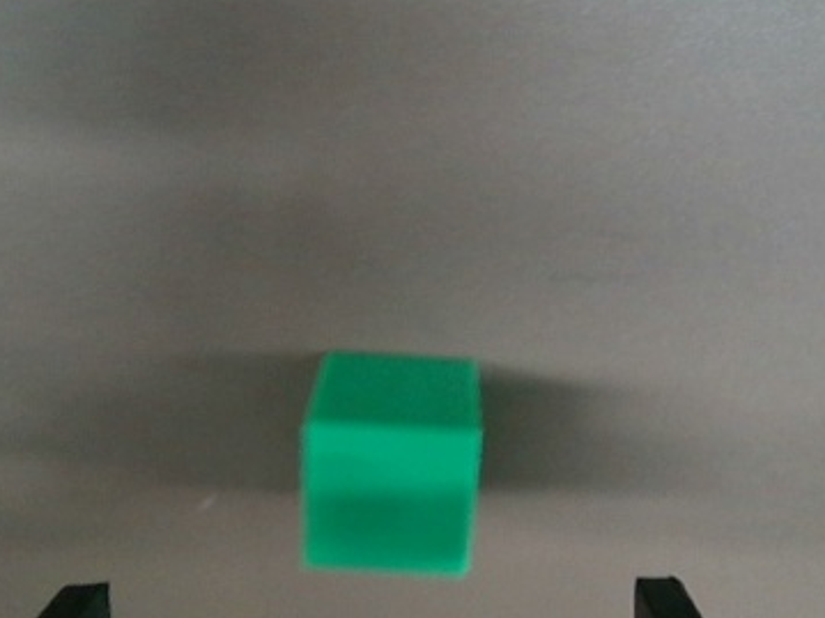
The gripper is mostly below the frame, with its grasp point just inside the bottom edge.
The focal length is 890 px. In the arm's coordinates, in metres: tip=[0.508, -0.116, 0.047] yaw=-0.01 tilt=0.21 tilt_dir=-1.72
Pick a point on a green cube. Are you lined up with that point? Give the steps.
Green cube: at (394, 423)
Spot straight below the gripper: (384, 515)
Error right in the image: about 0.003 m
Error up in the image: about 0.020 m
Image right, in the arm's axes = (cos(yaw), sin(yaw)) = (cos(-0.01), sin(-0.01)) = (1.000, -0.010)
Image up, in the arm's axes = (-sin(yaw), cos(yaw)) = (0.010, 1.000)
Move = error right * image right + error up * image up = 0.003 * (1.000, -0.010) + 0.020 * (0.010, 1.000) = (0.003, 0.020) m
Target = tip + move = (0.508, -0.116) + (0.003, 0.020) = (0.511, -0.096) m
Distance to move = sqrt(0.003^2 + 0.020^2) = 0.02022 m
Lined up (within 0.02 m)? 0.02022 >= 0.02, so no
